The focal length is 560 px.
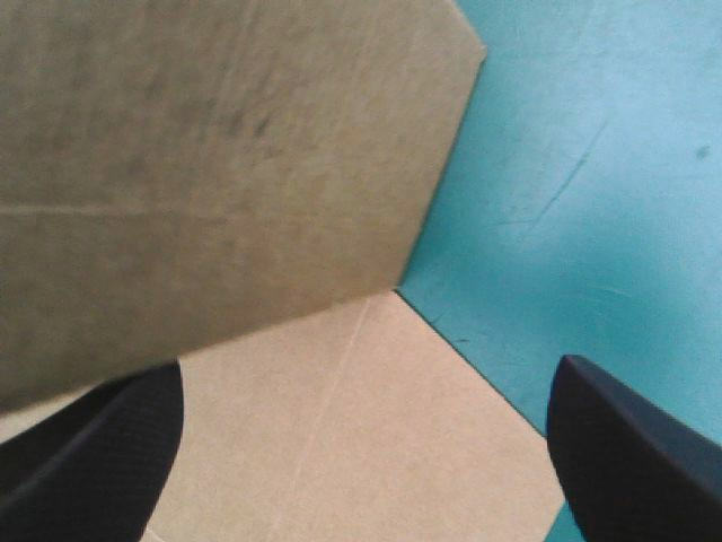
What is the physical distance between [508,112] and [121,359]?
162 millimetres

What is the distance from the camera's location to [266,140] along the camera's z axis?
0.357ft

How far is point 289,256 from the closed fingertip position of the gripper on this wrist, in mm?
37

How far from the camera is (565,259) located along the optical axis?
0.666 ft

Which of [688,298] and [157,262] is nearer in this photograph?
[157,262]

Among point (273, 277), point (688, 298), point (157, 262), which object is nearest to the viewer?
point (157, 262)

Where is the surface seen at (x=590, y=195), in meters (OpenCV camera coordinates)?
(0.082, -0.017, 0.199)

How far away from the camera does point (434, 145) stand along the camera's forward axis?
19.8cm

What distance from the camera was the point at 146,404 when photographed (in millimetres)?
103

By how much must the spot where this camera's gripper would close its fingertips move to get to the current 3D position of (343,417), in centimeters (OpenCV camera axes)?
(-0.8, 4.2, 11.8)

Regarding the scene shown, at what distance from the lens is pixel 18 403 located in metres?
0.08

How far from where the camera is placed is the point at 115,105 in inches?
3.04

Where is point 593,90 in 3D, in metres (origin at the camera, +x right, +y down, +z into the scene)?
(0.082, -0.054, 0.197)

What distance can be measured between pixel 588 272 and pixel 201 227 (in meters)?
0.15

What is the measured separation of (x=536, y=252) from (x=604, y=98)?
0.06 meters

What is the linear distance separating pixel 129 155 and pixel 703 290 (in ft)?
0.60

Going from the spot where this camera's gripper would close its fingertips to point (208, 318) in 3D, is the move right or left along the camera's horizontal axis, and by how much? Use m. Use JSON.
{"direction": "left", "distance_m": 0.033}

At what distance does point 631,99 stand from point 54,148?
0.18 m

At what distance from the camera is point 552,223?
204 mm

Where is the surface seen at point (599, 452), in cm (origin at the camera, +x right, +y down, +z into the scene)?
(4.3, 3.7, 10.0)

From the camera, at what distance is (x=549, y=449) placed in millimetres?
121

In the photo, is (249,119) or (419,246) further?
(419,246)

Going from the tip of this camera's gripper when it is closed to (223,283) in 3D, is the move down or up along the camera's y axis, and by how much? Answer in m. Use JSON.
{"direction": "up", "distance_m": 0.024}

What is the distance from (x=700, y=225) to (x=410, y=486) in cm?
14.7

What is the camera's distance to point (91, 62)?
72 mm

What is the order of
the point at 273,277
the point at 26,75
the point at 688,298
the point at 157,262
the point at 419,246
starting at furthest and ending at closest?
the point at 419,246
the point at 688,298
the point at 273,277
the point at 157,262
the point at 26,75
